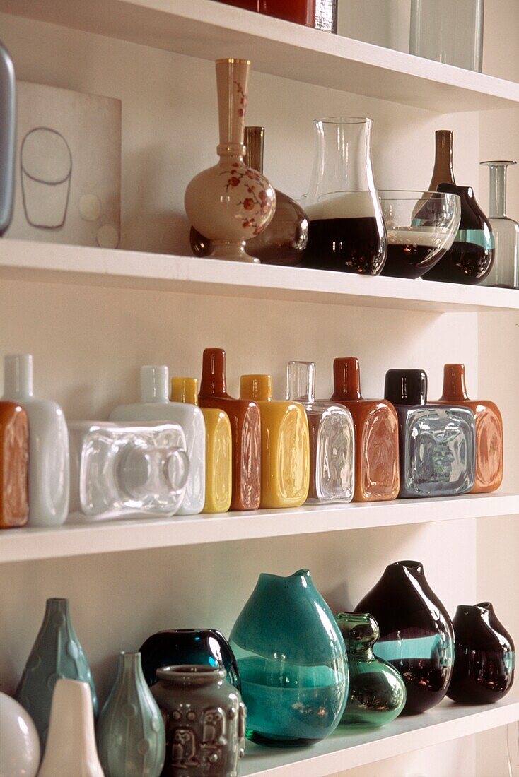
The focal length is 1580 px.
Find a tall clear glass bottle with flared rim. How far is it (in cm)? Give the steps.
Pixel: (345, 200)
Edges: (340, 116), (349, 272)
Apparent span = √((349 - 340)² + (272 - 116)²) = 156 px
Actual span ≈ 21.7 cm
Depth = focal length · actual span / apparent span = 1580 · 21.7 / 156 = 219.8 cm
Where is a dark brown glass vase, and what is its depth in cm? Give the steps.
Pixel: (239, 429)
Edges: (211, 348), (256, 508)
Apparent span = √((256 - 211)² + (508 - 348)²) = 166 px
Actual span ≈ 22.1 cm
Depth = focal length · actual span / apparent span = 1580 · 22.1 / 166 = 210.3 cm
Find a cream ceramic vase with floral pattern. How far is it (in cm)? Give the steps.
Pixel: (231, 180)
Edges: (230, 258), (232, 59)
Apparent span = √((232 - 230)² + (258 - 59)²) = 199 px
Actual span ≈ 25.7 cm
Depth = focal length · actual span / apparent span = 1580 · 25.7 / 199 = 204.1 cm
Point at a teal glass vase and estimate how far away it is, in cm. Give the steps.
Pixel: (290, 662)
Edges: (283, 577), (296, 745)
Apparent span = √((296 - 283)² + (745 - 577)²) = 169 px
Actual span ≈ 22.8 cm
Depth = focal length · actual span / apparent span = 1580 · 22.8 / 169 = 213.2 cm
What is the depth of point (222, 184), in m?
2.04
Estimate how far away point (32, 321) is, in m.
2.04
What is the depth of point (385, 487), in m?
2.28
